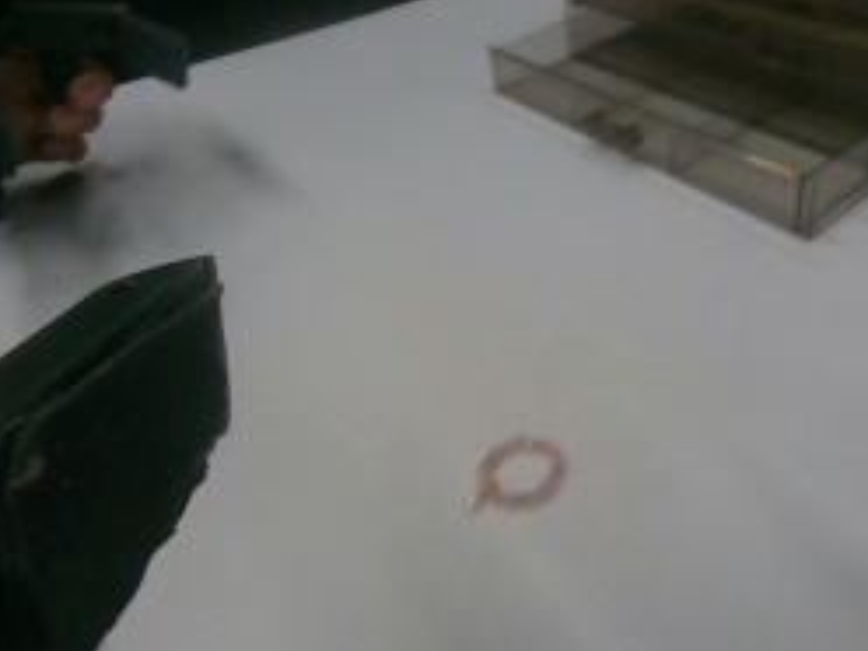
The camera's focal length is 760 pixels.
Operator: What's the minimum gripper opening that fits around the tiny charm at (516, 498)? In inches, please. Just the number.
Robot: 1.1
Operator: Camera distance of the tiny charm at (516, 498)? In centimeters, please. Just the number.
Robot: 23.2
